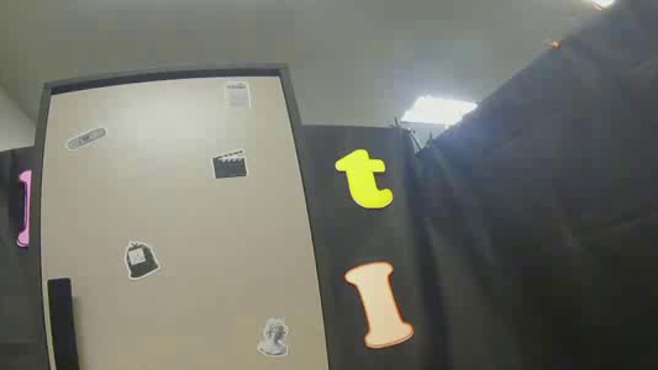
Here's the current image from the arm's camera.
- distance from camera to the tall beige cabinet at (187, 317): 42 centimetres
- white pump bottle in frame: no
- estimated depth of the spot at (274, 80): 62 centimetres
- the dark vertical handle at (63, 332) ↔ the spot at (98, 143) distance: 29 centimetres
- the spot at (268, 241) depth from viewpoint: 49 centimetres
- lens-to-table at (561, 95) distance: no table in this image
